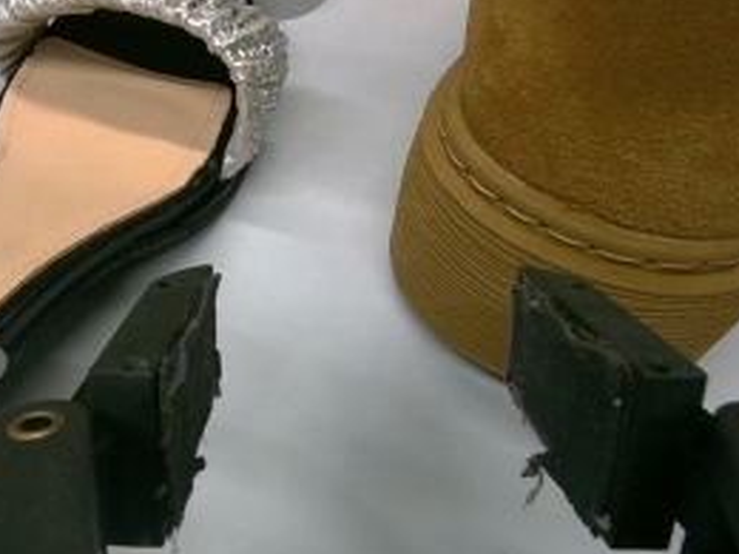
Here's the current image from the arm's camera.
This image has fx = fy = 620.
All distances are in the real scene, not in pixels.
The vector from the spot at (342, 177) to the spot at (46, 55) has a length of 0.11m.
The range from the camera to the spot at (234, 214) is 0.18m.
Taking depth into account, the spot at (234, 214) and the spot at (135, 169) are 0.03m apart.
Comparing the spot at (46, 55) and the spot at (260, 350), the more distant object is the spot at (46, 55).
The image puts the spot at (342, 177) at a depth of 0.19m.
